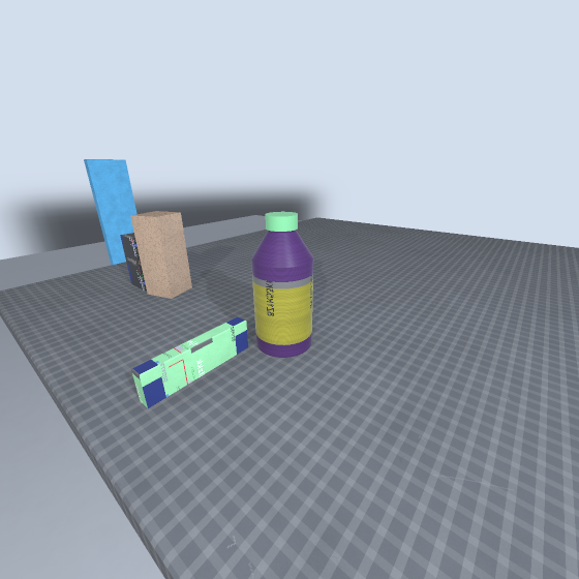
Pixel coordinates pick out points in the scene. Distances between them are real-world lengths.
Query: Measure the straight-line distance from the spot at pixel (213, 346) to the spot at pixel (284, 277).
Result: 0.092 m.
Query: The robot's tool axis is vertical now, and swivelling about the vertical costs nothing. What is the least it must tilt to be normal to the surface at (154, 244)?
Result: 90°.
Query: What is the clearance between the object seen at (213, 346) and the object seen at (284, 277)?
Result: 0.010 m.
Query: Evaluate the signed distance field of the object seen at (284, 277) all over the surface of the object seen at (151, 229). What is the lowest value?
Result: 0.170 m.
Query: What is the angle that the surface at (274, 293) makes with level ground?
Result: 90°.
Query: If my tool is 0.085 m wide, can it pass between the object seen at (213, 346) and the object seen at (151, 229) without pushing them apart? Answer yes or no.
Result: Yes.
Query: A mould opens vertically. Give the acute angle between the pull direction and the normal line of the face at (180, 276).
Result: 90°.
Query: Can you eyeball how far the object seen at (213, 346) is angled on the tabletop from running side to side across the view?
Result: 51°.
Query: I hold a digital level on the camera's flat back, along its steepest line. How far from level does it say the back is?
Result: 67°.
